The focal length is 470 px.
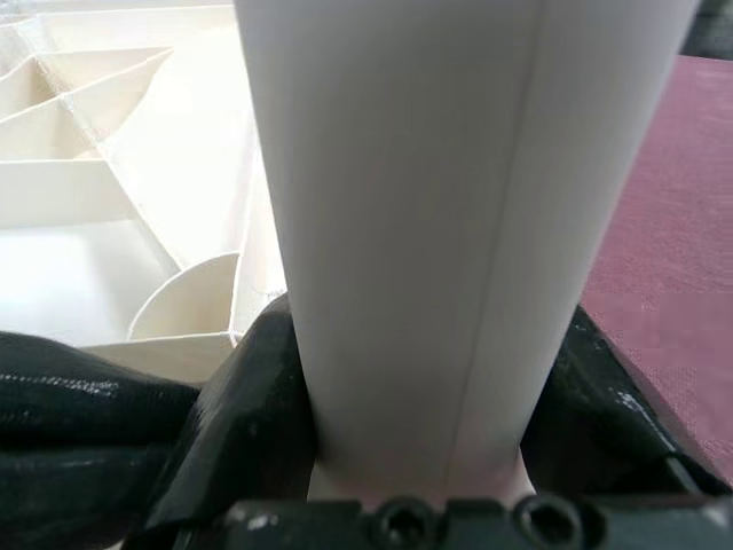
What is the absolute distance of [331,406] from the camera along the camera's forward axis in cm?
6.3

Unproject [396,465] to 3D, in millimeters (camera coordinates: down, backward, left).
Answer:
(28, -67, -4)

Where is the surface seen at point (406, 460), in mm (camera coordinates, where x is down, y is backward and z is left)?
(27, -66, -6)

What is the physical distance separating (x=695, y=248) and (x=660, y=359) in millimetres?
92

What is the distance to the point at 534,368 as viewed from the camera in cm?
5.7

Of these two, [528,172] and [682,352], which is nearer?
[528,172]

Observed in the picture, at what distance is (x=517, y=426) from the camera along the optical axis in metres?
0.064

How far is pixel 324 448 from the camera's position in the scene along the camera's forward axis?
71mm

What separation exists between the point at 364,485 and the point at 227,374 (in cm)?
2.8

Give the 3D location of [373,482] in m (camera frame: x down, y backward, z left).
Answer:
(0.032, -0.071, -0.001)

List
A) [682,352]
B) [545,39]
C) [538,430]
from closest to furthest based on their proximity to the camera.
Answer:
[545,39] → [538,430] → [682,352]

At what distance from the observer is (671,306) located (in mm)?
234

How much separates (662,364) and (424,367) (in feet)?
0.652

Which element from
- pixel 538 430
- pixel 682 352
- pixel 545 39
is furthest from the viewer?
pixel 682 352

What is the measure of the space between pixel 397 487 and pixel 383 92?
2.19 inches

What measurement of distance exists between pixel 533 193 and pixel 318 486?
0.058 metres

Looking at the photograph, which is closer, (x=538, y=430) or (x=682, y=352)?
(x=538, y=430)

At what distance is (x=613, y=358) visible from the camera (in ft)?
0.205

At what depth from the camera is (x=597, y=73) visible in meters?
0.046

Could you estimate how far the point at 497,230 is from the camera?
54 mm

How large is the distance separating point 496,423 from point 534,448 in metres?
0.010

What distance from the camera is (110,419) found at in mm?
66
